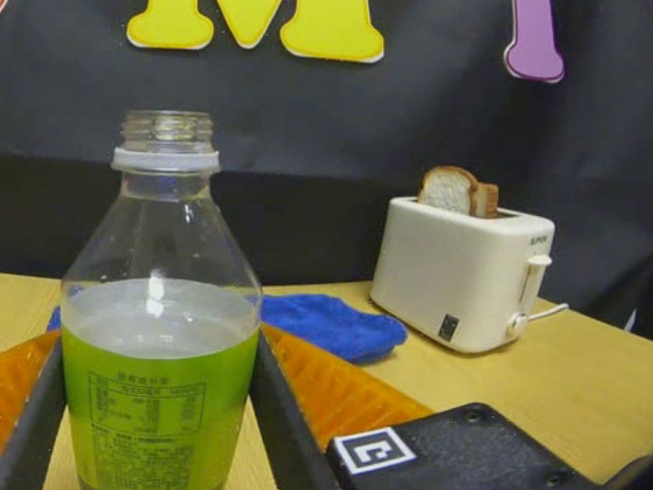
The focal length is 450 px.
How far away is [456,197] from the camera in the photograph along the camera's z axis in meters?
0.472

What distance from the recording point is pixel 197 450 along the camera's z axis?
11.2 centimetres

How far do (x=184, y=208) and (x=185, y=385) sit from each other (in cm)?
5.1

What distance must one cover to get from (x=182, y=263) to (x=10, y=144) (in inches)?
16.86

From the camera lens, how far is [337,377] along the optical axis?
0.117 meters

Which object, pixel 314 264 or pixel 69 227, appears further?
pixel 314 264

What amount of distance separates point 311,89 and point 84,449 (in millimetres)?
471

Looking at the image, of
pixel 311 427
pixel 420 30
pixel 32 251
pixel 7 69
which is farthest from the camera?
pixel 420 30

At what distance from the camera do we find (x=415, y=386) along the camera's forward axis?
1.174 feet

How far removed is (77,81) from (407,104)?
1.342 feet

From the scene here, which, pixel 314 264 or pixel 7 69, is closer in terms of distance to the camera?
pixel 7 69

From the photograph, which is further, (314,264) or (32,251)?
(314,264)

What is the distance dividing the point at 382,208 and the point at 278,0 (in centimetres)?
32.1

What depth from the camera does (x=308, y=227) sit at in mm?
538

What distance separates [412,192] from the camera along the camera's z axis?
585mm

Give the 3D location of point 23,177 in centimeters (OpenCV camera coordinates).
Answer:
(-33.0, -7.6, 39.3)

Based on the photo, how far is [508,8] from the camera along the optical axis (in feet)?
1.921

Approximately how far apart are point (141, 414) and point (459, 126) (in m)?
0.591

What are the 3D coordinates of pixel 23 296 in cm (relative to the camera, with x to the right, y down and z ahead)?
(-30.6, 7.7, 37.9)

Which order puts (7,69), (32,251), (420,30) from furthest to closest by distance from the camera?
1. (420,30)
2. (32,251)
3. (7,69)

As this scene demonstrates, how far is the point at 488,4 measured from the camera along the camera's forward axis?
0.574 meters

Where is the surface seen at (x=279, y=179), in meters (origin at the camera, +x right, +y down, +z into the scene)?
(-0.053, -0.084, 0.495)

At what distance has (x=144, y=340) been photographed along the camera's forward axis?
96 millimetres
